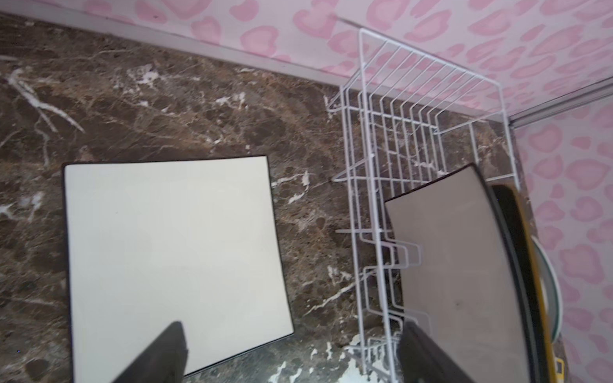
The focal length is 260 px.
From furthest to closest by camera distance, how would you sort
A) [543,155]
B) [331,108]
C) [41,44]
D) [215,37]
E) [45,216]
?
[543,155]
[331,108]
[215,37]
[41,44]
[45,216]

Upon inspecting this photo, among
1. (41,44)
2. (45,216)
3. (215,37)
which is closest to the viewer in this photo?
(45,216)

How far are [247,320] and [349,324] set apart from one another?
163 mm

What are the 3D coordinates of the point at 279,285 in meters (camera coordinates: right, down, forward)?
(-0.036, 0.110, 0.331)

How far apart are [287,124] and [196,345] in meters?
0.29

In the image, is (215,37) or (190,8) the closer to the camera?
(190,8)

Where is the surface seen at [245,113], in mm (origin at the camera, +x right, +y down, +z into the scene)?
(-88, -104, 367)

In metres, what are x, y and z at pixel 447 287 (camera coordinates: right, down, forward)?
(0.157, 0.100, 0.308)

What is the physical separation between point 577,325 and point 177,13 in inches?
42.52

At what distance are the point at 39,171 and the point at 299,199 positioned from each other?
291 millimetres

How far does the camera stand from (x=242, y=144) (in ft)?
1.17

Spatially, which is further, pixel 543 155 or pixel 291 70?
pixel 543 155

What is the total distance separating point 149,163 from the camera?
287 mm

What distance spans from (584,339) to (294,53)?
951 mm

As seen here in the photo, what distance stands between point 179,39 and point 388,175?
38.6 centimetres

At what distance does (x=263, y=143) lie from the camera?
1.224 ft

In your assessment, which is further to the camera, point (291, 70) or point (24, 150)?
point (291, 70)

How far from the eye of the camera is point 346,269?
405 mm

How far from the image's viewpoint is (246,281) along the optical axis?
308mm

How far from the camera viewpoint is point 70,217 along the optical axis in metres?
0.24

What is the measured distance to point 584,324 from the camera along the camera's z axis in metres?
0.71

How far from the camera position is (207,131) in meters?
0.34

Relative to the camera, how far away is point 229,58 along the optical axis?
0.37m
